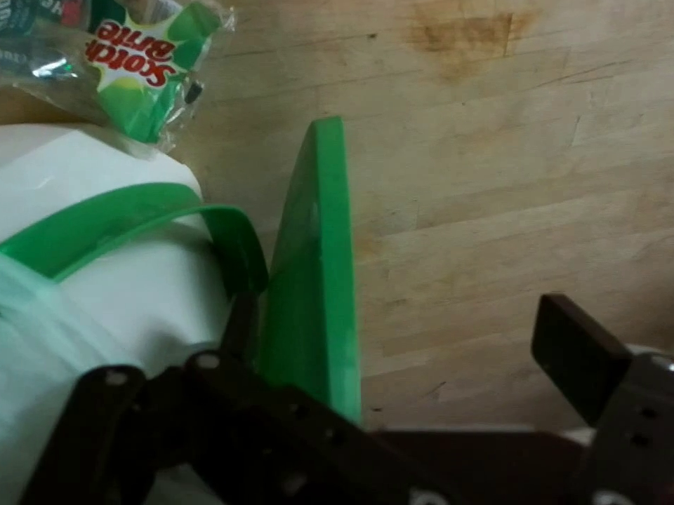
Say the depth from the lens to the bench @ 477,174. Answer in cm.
34.4 cm
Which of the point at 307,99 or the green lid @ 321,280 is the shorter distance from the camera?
the green lid @ 321,280
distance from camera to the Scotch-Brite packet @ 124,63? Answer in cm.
22.8 cm
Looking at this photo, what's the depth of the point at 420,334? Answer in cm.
44.2 cm
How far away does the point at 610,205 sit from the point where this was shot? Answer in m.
0.394 m
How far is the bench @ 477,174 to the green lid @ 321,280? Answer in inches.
8.3 in
